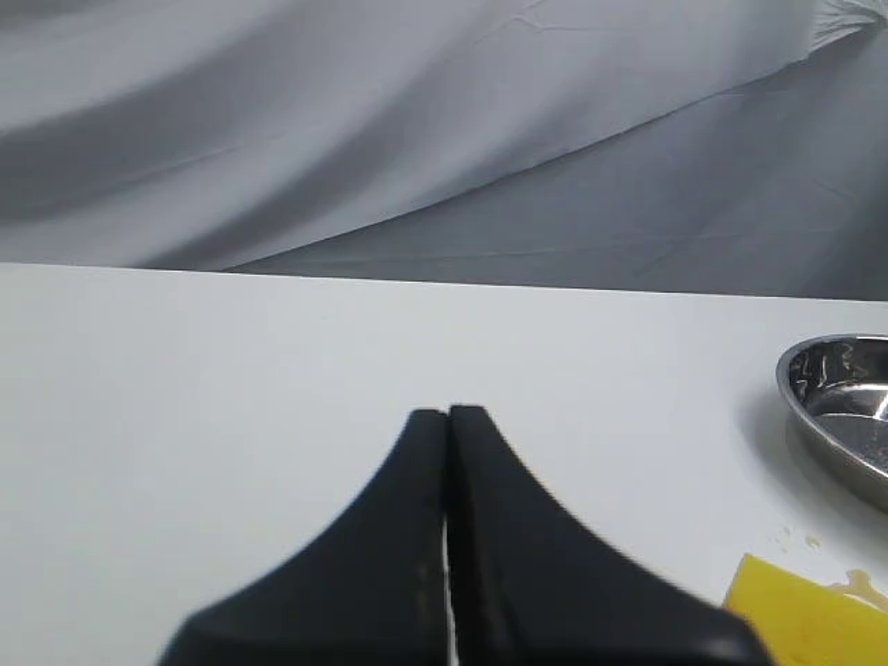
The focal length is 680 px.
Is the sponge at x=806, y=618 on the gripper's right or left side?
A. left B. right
B
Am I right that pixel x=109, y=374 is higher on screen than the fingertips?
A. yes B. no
A
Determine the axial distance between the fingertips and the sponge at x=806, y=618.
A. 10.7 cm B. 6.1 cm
A
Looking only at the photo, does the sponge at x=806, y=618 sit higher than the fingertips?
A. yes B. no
B
